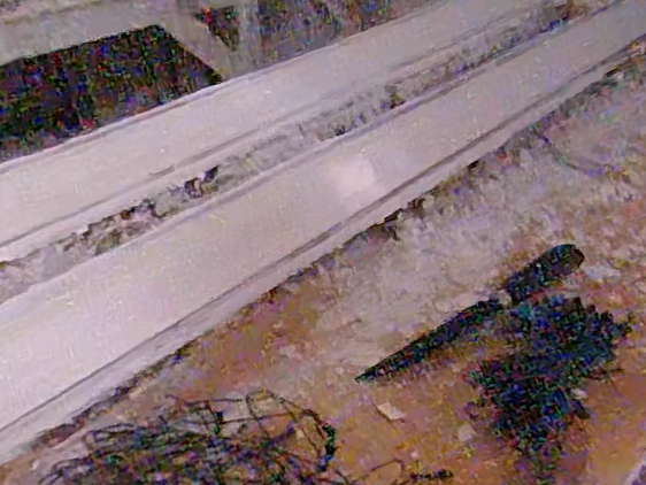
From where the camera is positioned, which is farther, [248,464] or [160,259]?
[160,259]

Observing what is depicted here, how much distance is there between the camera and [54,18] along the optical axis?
1391 millimetres

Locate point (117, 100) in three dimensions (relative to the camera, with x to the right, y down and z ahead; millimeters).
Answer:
(-403, -279, 1262)

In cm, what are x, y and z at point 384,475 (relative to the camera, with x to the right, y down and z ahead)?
(4.1, 15.6, 43.0)

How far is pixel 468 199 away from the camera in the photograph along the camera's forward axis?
0.70 metres

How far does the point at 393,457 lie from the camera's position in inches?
17.36

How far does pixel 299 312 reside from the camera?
563 mm

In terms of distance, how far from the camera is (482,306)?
0.56 meters

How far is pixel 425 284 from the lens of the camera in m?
0.60

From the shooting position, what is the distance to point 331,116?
810 millimetres

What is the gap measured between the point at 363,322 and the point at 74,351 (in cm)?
23.6

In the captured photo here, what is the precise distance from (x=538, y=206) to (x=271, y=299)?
32.2 centimetres

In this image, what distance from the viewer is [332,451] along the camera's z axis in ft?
1.45

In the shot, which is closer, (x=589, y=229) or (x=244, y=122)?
(x=589, y=229)

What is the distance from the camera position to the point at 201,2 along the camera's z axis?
1641mm

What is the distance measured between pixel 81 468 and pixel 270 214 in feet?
0.94

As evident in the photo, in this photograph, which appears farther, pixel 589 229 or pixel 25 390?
pixel 589 229

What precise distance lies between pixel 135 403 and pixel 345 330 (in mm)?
180

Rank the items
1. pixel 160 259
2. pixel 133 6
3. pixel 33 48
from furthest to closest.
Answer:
pixel 133 6, pixel 33 48, pixel 160 259

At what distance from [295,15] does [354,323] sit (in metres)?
1.35

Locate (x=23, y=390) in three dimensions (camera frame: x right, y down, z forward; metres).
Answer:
(-0.216, 0.106, 0.463)

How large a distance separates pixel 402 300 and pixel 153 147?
0.34 m

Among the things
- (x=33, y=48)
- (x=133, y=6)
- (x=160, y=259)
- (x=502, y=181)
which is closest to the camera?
(x=160, y=259)
